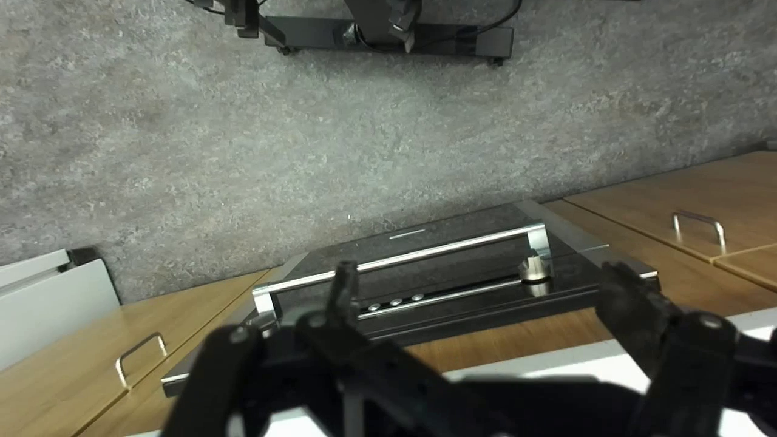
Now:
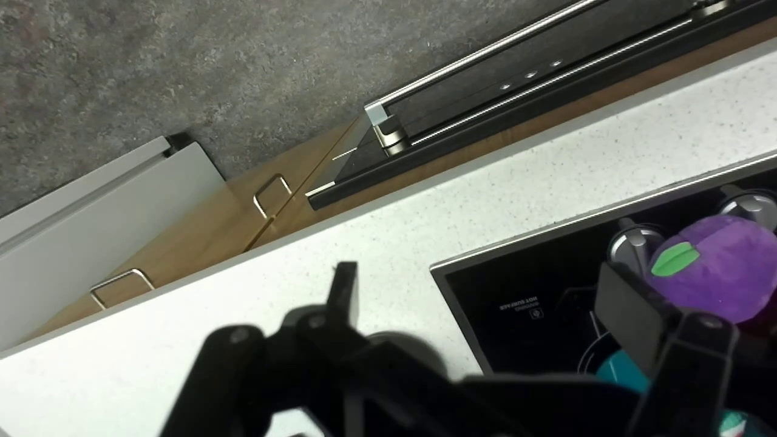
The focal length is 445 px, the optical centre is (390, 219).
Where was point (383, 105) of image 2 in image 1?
[271, 293]
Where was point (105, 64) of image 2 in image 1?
[31, 168]
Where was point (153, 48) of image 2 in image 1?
[86, 164]
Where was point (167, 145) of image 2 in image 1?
[66, 260]
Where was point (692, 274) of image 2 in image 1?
out of view
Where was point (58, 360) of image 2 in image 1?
out of view
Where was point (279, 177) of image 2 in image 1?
[157, 336]
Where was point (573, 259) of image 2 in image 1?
out of view
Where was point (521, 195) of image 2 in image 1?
out of view
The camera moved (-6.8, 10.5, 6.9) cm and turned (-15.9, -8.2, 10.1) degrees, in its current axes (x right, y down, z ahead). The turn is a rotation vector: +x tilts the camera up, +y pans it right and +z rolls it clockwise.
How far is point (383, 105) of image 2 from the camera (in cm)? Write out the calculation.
Same point in image 1: (271, 293)
Lens distortion: small
With the camera's turn undone = (271, 293) rotated by (15.9, 8.2, -10.1) degrees = (342, 182)
Parallax in y = 182 - 105 = 77 px
Pixels from centre = 182 - 219 = -37 px
Depth = (focal length * move down - pixels from centre * move ahead) / parallax = (445 * 10.5 - (-37) * 6.9) / 77 = (4672.5 - (-255.3)) / 77 = 4927.8 / 77 = 64.0 cm
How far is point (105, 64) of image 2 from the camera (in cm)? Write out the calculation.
Same point in image 1: (31, 168)
Lens distortion: small
With the camera's turn undone = (31, 168) rotated by (15.9, 8.2, -10.1) degrees = (98, 105)
Parallax in y = 105 - 64 = 41 px
Pixels from centre = 105 - 219 = -114 px
Depth = (focal length * move down - pixels from centre * move ahead) / parallax = (445 * 10.5 - (-114) * 6.9) / 41 = (4672.5 - (-786.6)) / 41 = 5459.1 / 41 = 133.1 cm
